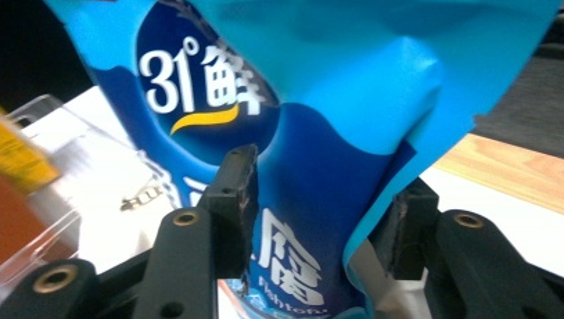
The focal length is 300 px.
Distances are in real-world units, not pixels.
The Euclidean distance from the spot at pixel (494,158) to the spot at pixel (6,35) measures 1111 mm.
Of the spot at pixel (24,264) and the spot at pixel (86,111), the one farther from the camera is the spot at pixel (86,111).
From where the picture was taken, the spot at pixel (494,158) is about 327 mm away.
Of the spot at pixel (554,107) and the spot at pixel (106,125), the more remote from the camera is the spot at pixel (554,107).
